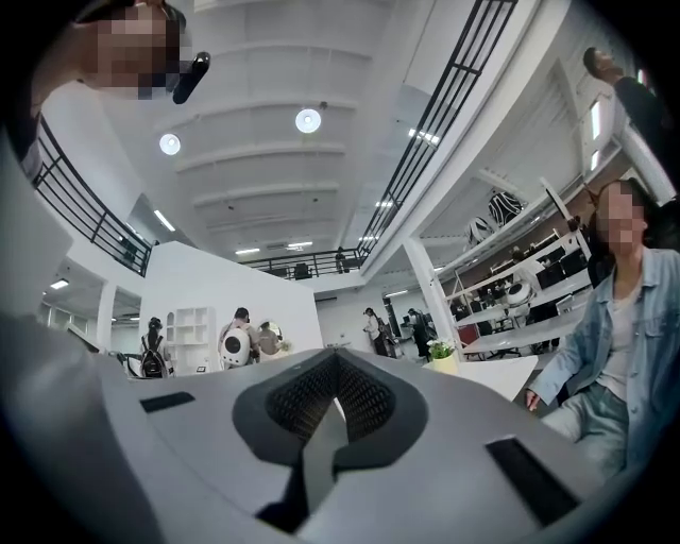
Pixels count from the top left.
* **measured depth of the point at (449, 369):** 0.64 m
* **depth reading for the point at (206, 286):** 2.61 m
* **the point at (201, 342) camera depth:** 2.10 m
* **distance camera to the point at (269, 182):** 5.11 m
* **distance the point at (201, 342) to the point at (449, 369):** 3.35 m
